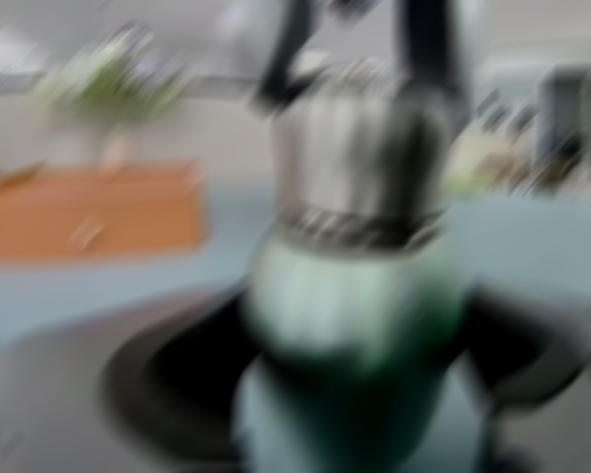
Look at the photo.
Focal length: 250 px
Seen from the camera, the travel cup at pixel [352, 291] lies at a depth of 7.2 centimeters.
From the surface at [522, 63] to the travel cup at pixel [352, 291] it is 520.4 centimeters.
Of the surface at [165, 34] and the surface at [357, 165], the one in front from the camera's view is the surface at [357, 165].
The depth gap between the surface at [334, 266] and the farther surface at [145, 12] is 282.6 centimeters.
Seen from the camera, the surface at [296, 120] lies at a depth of 7.1 centimeters.
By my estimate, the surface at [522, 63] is 241.9 centimeters from the camera.
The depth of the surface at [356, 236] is 7.2 centimeters.
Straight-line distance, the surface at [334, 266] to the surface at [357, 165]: 3.0 centimeters.
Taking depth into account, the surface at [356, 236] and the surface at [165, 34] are 575.2 centimeters apart.
